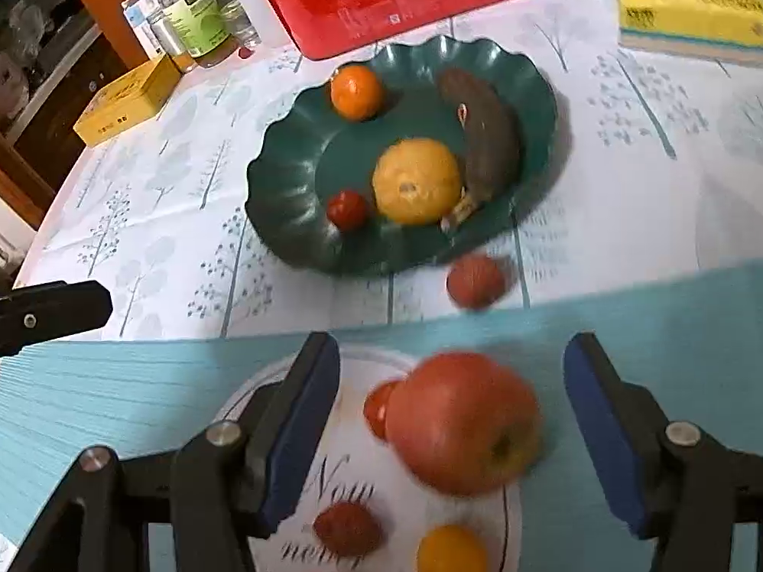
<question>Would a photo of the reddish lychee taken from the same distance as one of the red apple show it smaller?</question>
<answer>Yes.</answer>
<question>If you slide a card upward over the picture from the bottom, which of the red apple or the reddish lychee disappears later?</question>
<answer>The reddish lychee.</answer>
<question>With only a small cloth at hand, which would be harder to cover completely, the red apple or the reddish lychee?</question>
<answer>The red apple.</answer>
